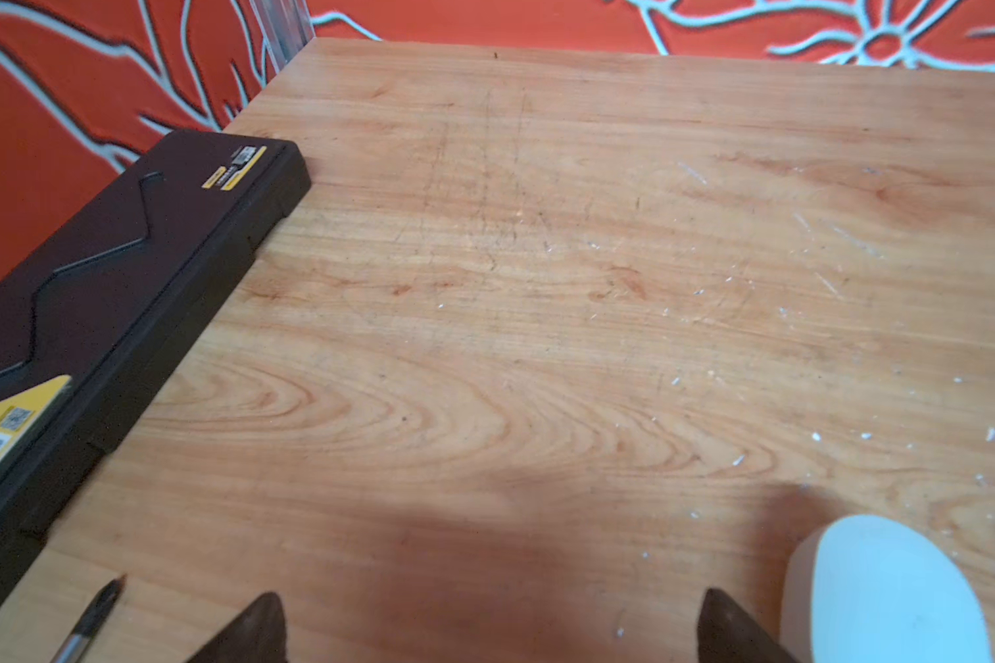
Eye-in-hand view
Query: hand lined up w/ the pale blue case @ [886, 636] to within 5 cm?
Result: nope
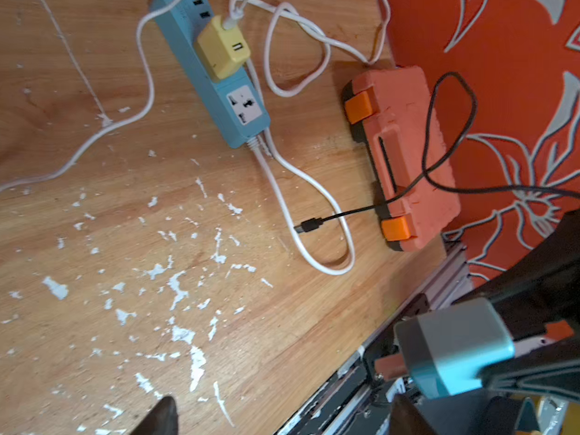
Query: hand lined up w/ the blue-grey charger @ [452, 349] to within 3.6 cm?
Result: nope
